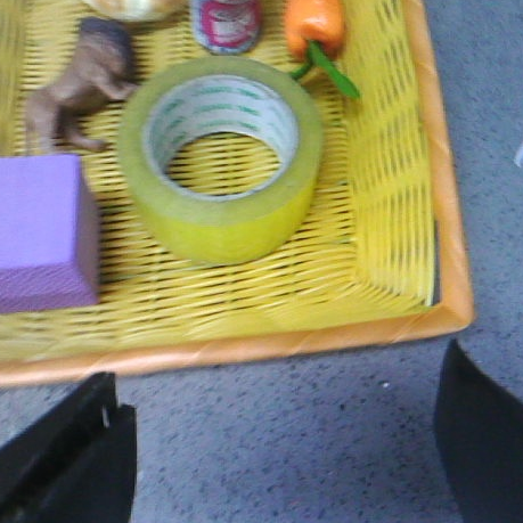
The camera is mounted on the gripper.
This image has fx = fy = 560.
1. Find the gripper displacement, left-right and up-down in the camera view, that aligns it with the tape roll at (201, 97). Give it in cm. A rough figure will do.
left 4 and up 4
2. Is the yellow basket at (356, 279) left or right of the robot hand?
right
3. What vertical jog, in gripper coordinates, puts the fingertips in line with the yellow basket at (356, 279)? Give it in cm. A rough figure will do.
down 5
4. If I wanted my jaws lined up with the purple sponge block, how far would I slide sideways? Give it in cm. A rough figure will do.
left 12
